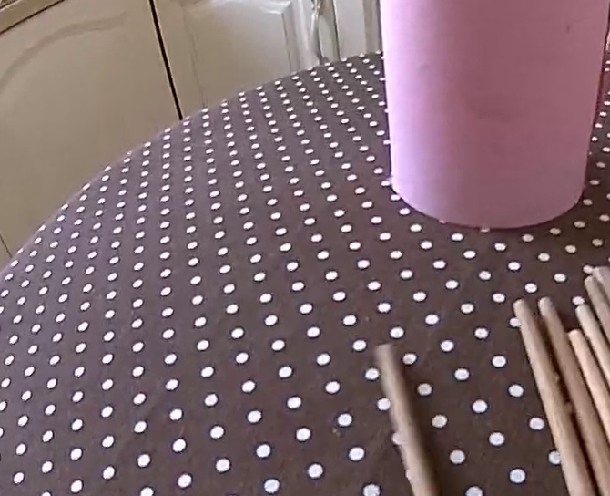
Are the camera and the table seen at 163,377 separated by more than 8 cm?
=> yes
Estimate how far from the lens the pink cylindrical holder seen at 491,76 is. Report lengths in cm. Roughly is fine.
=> roughly 17 cm
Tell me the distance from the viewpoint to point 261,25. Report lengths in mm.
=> roughly 885 mm
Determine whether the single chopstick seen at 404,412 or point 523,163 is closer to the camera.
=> the single chopstick seen at 404,412
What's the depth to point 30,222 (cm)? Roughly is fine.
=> roughly 91 cm
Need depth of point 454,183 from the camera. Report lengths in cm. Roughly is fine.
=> roughly 20 cm
